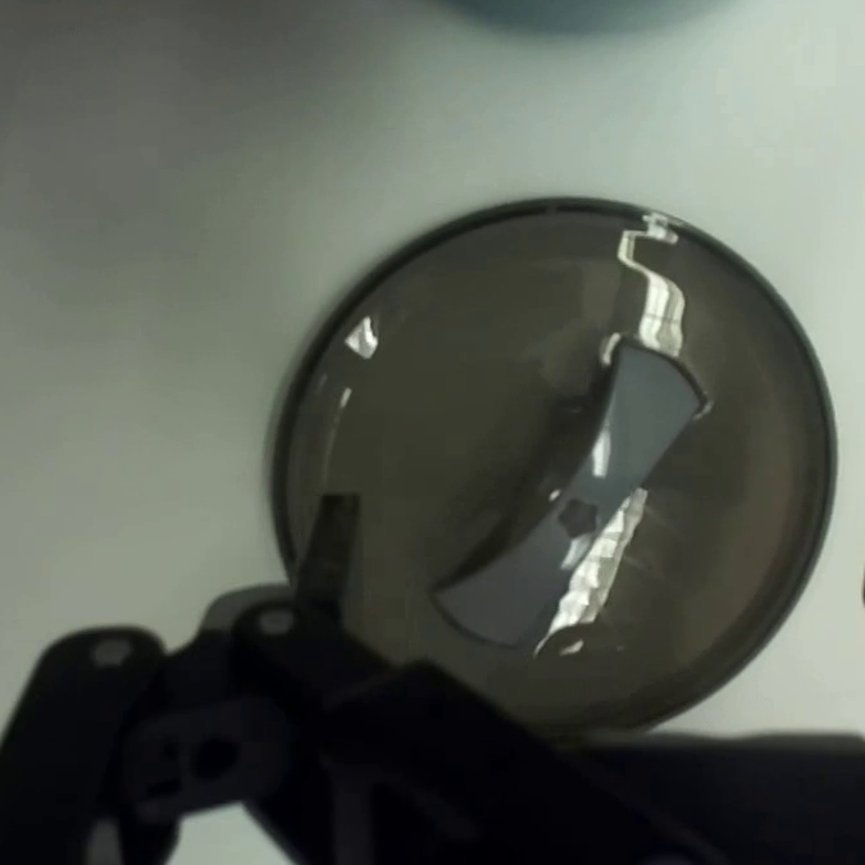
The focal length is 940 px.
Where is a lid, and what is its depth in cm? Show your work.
Location: (559, 401)
Edges: (322, 335), (806, 573)
Apparent span = √((806 - 322)² + (573 - 335)²) = 539 px
Real span ≈ 11.3 cm
Distance from the camera = focal length · real span / apparent span = 940 · 11.3 / 539 = 19.7 cm
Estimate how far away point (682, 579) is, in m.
0.196
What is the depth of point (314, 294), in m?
0.178
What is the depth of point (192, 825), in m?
0.203
